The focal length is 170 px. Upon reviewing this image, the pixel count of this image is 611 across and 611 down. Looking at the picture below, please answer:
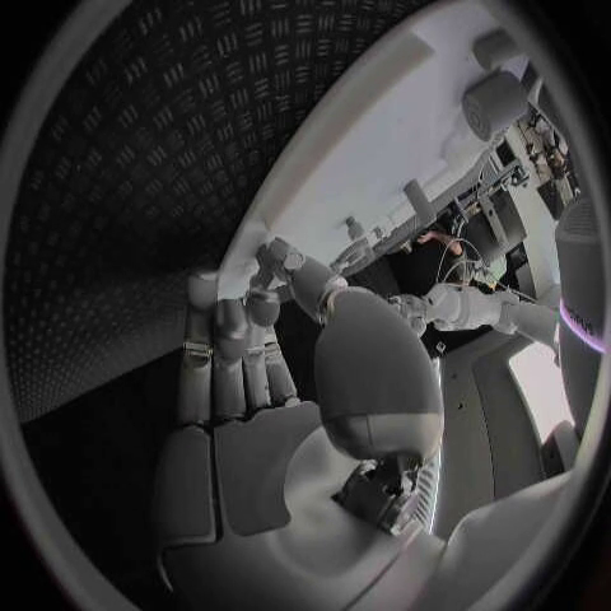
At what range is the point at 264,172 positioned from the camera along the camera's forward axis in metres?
0.079

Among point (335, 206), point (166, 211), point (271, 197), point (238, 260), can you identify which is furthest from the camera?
point (238, 260)

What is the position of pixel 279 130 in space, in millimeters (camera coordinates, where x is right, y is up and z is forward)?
(-10, 64, 62)

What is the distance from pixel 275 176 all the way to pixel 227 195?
0.026 metres

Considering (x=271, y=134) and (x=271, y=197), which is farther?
(x=271, y=197)

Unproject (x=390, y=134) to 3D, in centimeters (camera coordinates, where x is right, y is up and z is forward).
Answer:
(4.4, 6.8, 6.2)

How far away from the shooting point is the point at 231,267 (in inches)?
5.08

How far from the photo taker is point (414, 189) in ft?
0.406

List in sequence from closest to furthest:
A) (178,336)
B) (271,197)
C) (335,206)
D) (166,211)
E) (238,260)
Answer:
(166,211), (271,197), (335,206), (238,260), (178,336)

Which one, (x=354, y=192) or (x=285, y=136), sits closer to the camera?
(x=285, y=136)

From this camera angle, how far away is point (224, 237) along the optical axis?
0.103 m

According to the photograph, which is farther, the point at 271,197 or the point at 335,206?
the point at 335,206

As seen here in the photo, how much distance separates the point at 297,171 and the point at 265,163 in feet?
0.059

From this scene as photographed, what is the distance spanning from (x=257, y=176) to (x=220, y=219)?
0.097 feet

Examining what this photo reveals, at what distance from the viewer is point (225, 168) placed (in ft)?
0.213

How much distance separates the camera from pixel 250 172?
0.244 feet

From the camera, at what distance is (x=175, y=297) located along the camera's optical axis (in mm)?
120

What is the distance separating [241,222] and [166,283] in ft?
0.215

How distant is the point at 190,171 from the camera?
0.055 m

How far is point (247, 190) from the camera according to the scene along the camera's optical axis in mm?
83

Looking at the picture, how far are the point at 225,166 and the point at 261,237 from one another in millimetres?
56

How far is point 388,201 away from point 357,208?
6.6 centimetres

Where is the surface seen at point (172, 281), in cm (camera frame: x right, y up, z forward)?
(-9.3, 1.3, 10.3)
